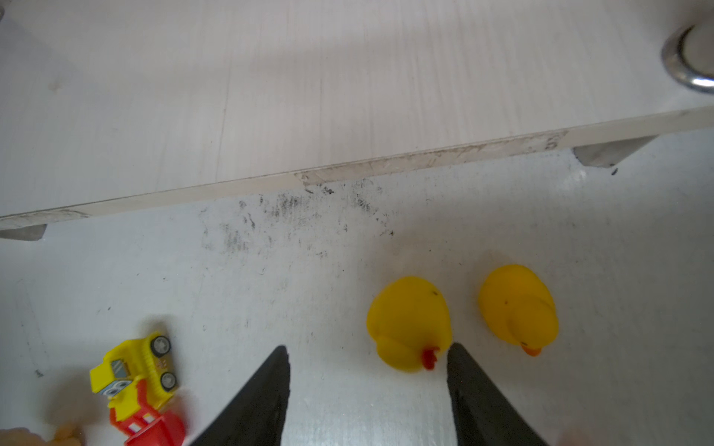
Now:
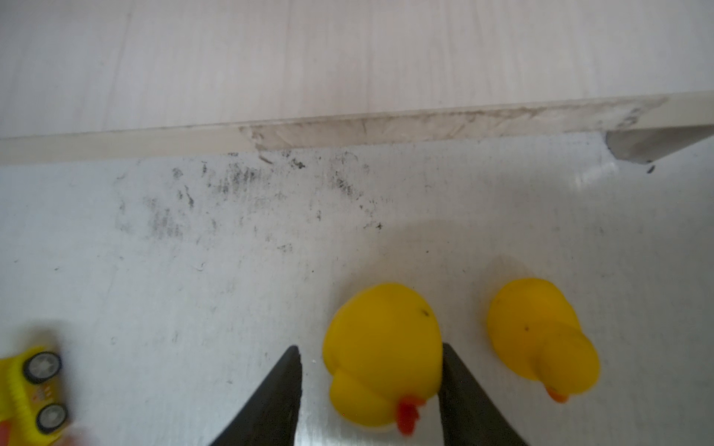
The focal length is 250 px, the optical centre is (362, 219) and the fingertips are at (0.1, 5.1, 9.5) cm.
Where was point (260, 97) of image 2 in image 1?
[305, 153]
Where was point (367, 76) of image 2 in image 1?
[370, 134]
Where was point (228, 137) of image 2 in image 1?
[286, 179]
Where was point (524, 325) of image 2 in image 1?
[504, 300]
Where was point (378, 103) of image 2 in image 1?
[378, 151]
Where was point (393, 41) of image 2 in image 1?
[386, 109]
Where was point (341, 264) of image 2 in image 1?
[364, 264]
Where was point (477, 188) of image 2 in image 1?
[467, 198]
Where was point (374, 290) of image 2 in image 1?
[398, 282]
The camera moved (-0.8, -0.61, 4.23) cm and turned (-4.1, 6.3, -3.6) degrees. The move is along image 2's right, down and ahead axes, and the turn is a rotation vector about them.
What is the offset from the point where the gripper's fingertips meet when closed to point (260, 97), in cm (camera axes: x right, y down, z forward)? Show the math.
Match in image 1: (305, 153)
Lens distortion: small
Corrected for the turn = (305, 153) rotated by (4.1, -6.3, 3.6) degrees = (279, 126)
Shift in y = 126 - 97 = 29 px
Pixels from centre = 126 - 219 = -93 px
Depth = (focal length · move down - pixels from centre · move ahead) / shift = (250 · (-0.61) - (-93) · 4.23) / 29 = (-152.5 - (-393.39)) / 29 = 240.89 / 29 = 8.3 cm
Right of the camera ≈ -3.4 cm
Down from the camera ≈ -3.8 cm
From the fingertips = (right, down, depth) - fingertips = (-3.4, -3.8, 8.3) - (0.1, 5.1, 9.5) = (-3.5, -8.9, -1.2) cm
Would closing now pinch that exact spot? no
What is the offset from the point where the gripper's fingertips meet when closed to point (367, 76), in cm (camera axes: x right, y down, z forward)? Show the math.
Match in image 1: (370, 134)
Lens distortion: small
Corrected for the turn = (370, 134) rotated by (4.1, -6.3, 3.6) degrees = (348, 113)
Shift in y = 113 - 76 = 37 px
Pixels from centre = 113 - 219 = -106 px
Depth = (focal length · move down - pixels from centre · move ahead) / shift = (250 · (-0.61) - (-106) · 4.23) / 37 = (-152.5 - (-448.38)) / 37 = 295.88 / 37 = 8.0 cm
Right of the camera ≈ 0.2 cm
Down from the camera ≈ -4.3 cm
From the fingertips = (right, down, depth) - fingertips = (0.2, -4.3, 8.0) - (0.1, 5.1, 9.5) = (0.1, -9.4, -1.5) cm
Would closing now pinch that exact spot? no
